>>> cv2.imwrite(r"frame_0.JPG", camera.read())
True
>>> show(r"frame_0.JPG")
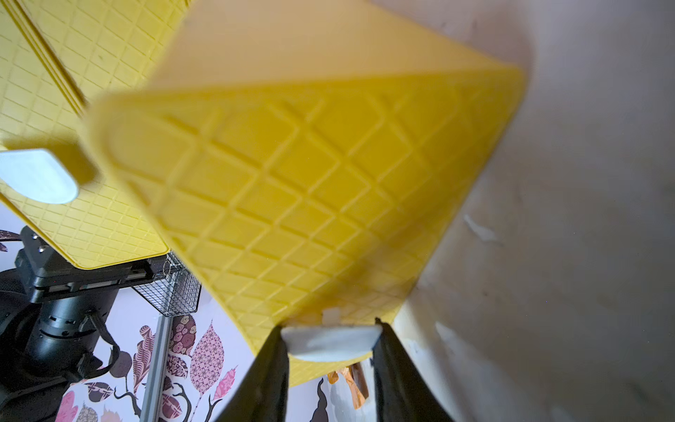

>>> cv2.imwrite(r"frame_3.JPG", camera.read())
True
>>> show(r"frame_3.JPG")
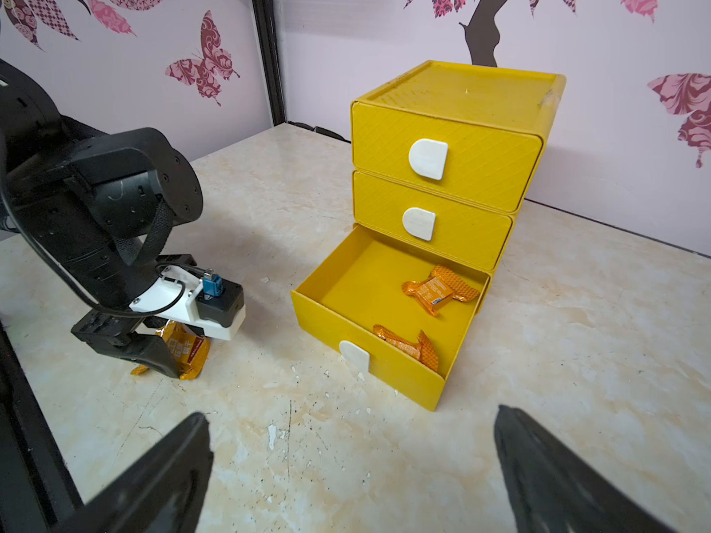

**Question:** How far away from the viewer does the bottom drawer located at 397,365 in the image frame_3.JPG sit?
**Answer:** 304 millimeters

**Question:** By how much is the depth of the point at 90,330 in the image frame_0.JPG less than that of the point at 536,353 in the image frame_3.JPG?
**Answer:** 98 millimeters

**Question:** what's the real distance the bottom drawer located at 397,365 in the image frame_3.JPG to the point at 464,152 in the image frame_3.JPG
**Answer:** 205 millimeters

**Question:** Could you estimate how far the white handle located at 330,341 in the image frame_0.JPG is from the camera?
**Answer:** 83 millimeters

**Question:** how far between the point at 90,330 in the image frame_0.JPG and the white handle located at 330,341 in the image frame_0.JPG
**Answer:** 332 millimeters

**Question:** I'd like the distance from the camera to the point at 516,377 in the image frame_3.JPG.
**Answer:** 340 millimeters

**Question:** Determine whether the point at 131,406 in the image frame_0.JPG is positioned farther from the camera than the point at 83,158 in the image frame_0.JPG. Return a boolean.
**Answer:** true

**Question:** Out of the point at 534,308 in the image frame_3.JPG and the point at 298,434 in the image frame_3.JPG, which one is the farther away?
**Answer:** the point at 534,308 in the image frame_3.JPG

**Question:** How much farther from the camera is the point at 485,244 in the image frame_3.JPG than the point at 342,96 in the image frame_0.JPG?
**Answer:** 290 millimeters

